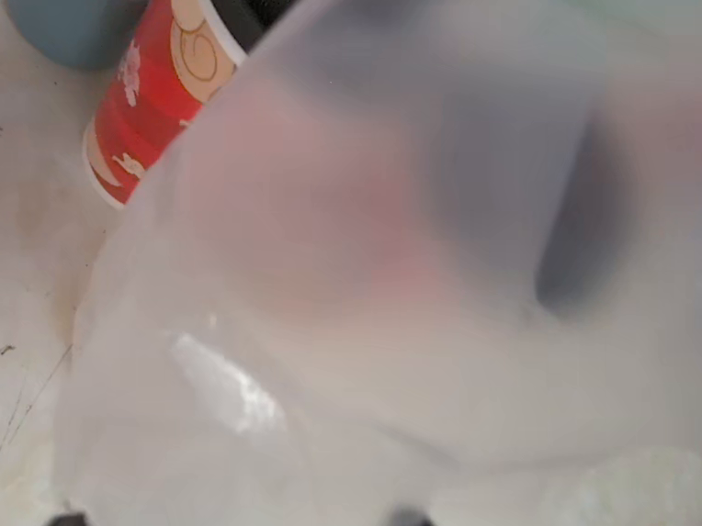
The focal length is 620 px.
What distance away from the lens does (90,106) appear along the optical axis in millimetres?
292

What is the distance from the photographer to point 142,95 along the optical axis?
21.1 centimetres

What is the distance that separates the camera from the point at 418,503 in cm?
36.0

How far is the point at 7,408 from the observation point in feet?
0.808

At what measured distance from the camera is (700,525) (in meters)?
0.555

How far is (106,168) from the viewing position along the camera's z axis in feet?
0.873

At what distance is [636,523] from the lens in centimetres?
50.4

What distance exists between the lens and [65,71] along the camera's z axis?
0.940ft

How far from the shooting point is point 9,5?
0.265 meters
